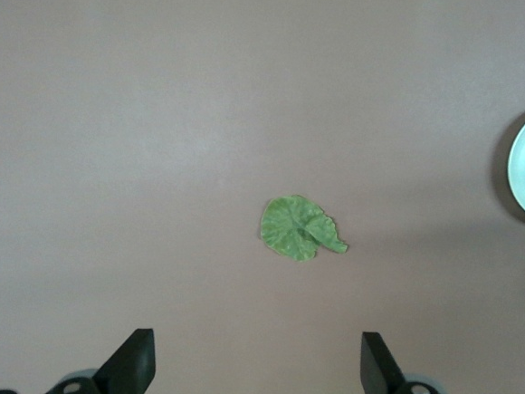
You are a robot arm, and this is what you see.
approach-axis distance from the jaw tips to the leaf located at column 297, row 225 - 16.3 inches.
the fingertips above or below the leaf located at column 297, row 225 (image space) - Below.
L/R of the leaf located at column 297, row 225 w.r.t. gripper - Right.
